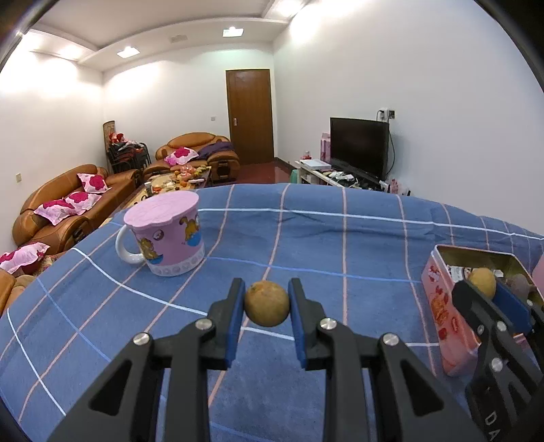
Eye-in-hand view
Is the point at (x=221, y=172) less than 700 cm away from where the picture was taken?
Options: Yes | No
Yes
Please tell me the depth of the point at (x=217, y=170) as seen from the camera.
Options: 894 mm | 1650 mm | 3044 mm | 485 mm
3044 mm
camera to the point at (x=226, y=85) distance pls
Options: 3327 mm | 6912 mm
3327 mm
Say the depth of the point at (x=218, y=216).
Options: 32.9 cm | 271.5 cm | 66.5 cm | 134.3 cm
32.9 cm
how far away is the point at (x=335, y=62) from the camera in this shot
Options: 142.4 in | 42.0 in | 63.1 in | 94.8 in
63.1 in
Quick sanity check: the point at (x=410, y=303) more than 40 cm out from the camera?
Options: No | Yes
No
